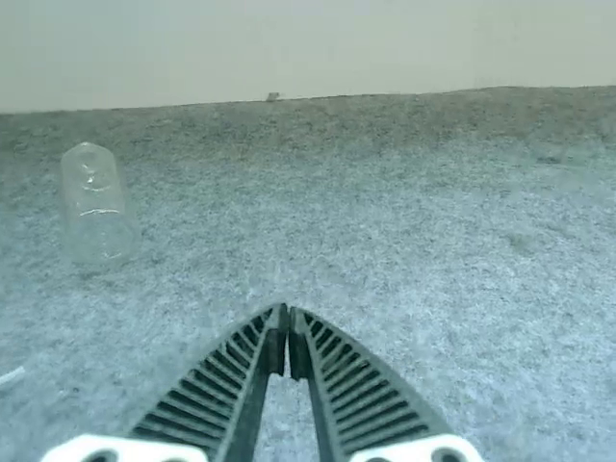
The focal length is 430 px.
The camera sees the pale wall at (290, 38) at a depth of 38.5 centimetres.
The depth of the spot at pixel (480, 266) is 26.1 centimetres.
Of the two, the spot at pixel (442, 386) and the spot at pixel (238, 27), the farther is the spot at pixel (238, 27).
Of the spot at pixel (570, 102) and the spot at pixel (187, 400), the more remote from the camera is the spot at pixel (570, 102).
